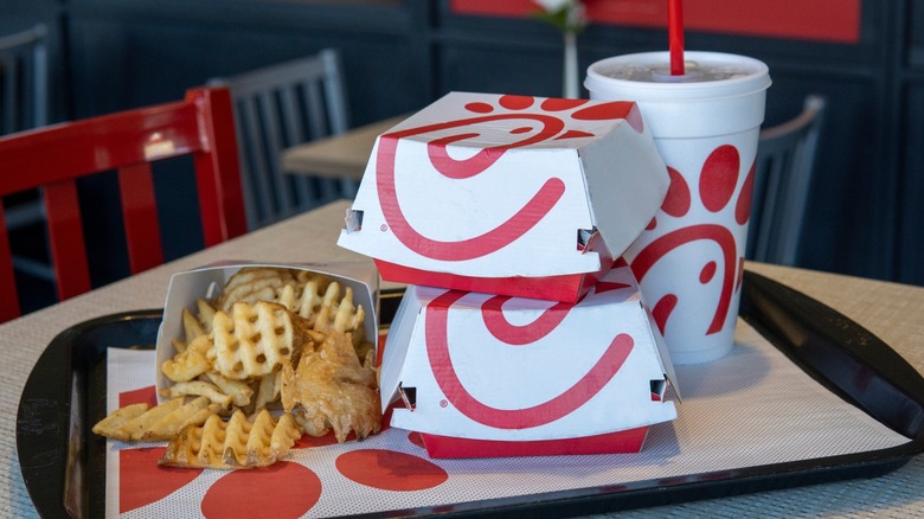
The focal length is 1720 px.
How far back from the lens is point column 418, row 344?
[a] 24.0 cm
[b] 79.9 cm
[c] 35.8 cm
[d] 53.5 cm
[b] 79.9 cm
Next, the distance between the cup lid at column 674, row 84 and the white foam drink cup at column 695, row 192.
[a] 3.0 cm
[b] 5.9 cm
[b] 5.9 cm
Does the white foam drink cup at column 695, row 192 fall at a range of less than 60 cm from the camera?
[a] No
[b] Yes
[a] No
